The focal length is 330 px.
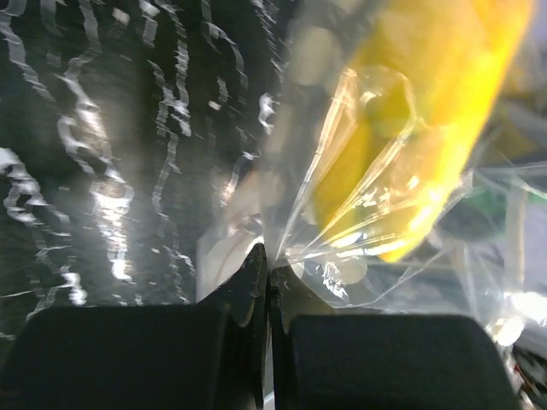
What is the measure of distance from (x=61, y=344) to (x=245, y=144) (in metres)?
0.291

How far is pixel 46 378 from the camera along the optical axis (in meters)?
0.030

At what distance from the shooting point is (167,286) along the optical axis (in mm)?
298

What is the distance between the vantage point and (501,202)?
0.723 feet

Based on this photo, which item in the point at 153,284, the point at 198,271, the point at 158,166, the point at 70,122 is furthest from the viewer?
the point at 198,271

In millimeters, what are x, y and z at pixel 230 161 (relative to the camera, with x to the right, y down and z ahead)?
(-41, -43, 308)

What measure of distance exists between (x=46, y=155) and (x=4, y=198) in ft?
0.120

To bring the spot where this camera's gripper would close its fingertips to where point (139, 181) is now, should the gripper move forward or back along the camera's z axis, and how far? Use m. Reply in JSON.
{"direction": "forward", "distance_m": 0.110}

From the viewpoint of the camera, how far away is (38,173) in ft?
0.708

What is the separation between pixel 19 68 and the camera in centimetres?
19.7

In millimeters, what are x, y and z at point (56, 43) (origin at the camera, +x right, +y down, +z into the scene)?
(-136, -102, 205)

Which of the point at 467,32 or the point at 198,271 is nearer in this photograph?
the point at 467,32

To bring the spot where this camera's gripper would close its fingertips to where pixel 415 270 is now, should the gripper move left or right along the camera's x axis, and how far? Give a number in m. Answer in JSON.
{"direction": "right", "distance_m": 0.096}

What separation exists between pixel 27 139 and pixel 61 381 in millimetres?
232

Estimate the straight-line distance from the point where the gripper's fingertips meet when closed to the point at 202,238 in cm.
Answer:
17.3

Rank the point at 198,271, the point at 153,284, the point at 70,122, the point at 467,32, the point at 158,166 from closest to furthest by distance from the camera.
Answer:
the point at 467,32 < the point at 70,122 < the point at 158,166 < the point at 153,284 < the point at 198,271

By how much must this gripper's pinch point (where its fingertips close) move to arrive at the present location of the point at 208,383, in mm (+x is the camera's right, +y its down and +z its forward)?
(-5, 0, -113)

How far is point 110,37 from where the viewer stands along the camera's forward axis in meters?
0.222

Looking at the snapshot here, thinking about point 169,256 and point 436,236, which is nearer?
point 436,236

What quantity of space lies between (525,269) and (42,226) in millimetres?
333

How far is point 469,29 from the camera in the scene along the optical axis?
129mm

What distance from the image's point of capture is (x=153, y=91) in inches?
9.78

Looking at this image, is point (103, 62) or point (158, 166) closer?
point (103, 62)

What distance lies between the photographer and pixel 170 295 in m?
0.302

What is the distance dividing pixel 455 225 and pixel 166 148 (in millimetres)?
221

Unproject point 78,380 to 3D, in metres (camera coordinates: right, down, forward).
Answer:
(-0.018, 0.015, 0.030)

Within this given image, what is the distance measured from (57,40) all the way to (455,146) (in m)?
0.235
